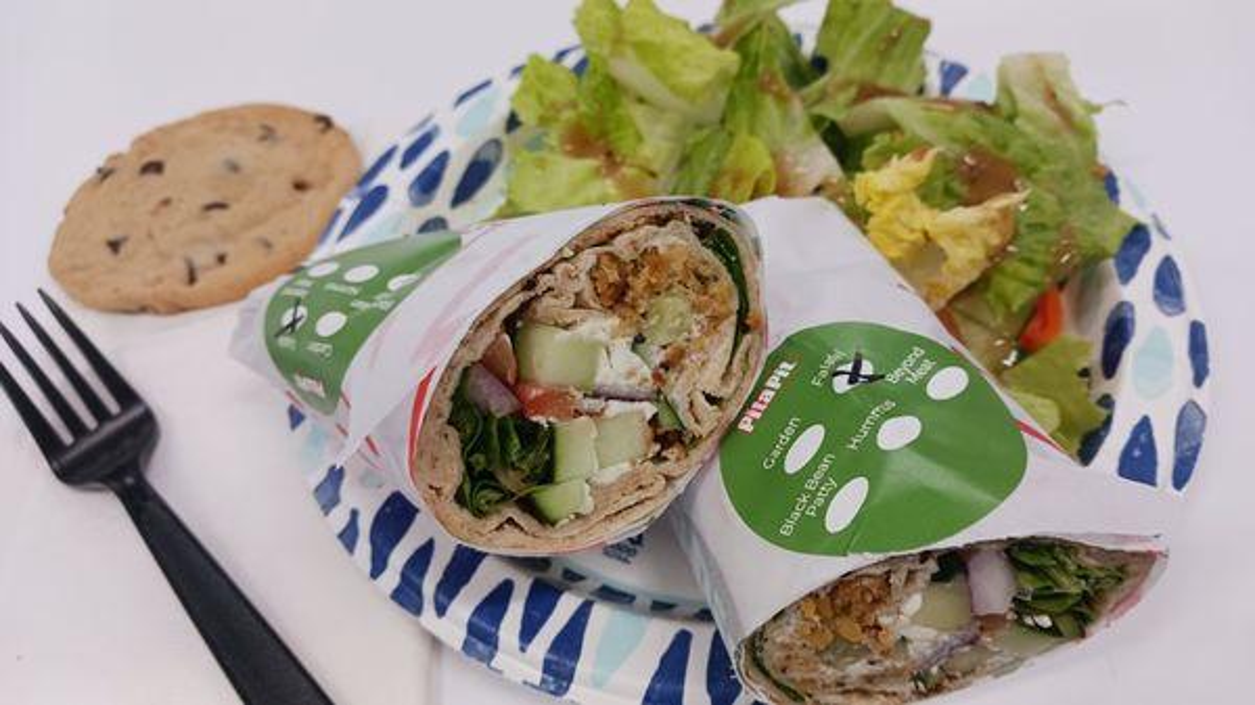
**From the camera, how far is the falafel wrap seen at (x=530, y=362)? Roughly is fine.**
approx. 37cm

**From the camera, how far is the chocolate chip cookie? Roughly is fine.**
approx. 50cm

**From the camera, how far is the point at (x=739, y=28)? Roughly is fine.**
approx. 48cm

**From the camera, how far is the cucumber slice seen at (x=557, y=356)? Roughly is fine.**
approx. 37cm

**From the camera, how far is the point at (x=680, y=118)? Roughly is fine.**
approx. 48cm

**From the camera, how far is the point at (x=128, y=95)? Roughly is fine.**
approx. 58cm

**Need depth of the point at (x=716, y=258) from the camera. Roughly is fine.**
approx. 38cm

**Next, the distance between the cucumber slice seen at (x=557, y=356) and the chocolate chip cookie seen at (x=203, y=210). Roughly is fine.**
approx. 18cm

